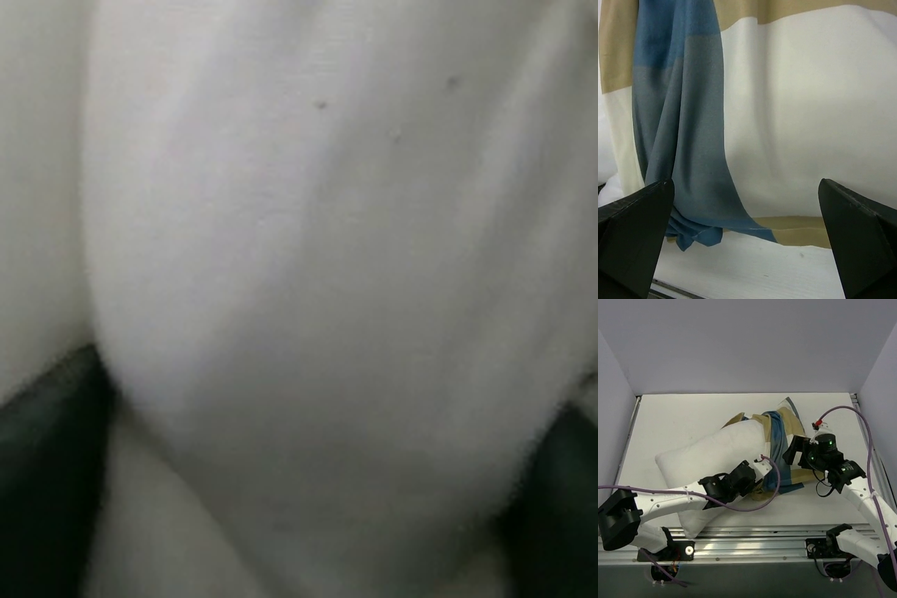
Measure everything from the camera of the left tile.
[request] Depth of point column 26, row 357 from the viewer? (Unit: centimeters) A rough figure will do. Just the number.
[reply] 15
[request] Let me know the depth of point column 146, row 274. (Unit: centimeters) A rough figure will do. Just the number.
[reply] 12
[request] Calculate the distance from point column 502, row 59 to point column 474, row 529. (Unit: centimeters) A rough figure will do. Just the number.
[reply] 5
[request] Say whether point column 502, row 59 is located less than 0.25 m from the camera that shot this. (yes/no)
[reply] Yes.
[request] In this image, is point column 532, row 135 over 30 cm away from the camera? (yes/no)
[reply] No.
